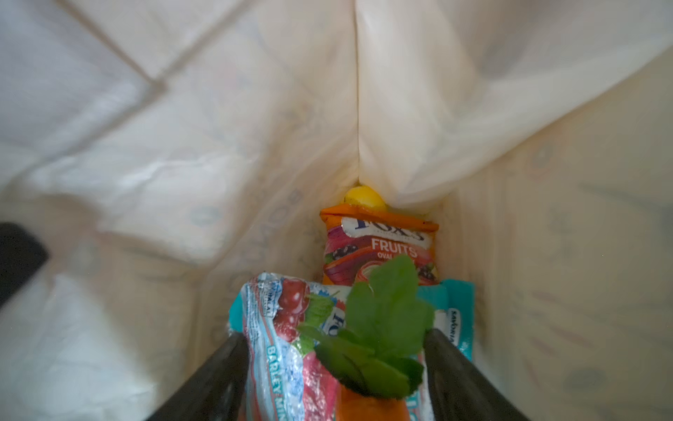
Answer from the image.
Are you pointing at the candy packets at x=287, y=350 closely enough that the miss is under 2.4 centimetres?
Nope

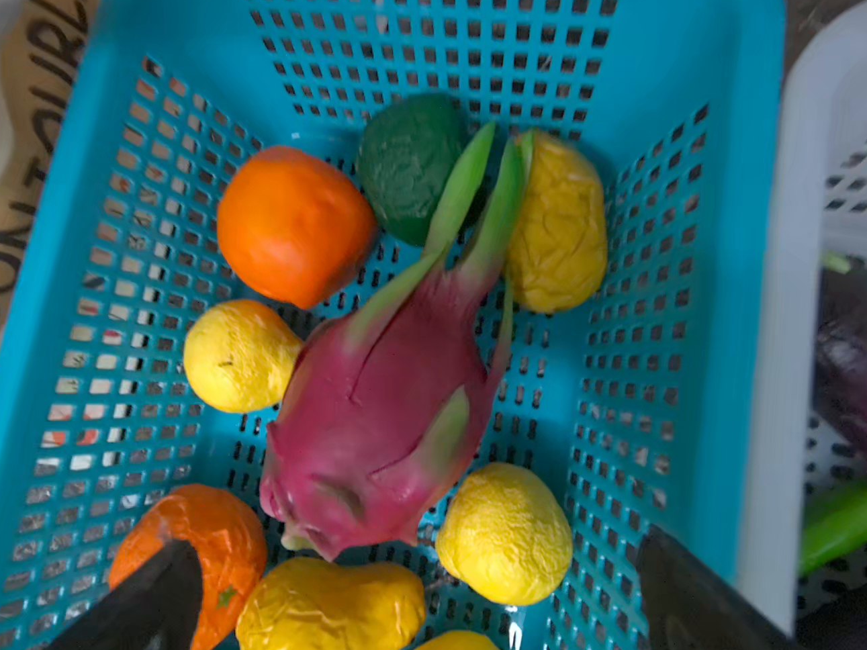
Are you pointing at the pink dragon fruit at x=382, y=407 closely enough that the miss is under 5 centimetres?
Yep

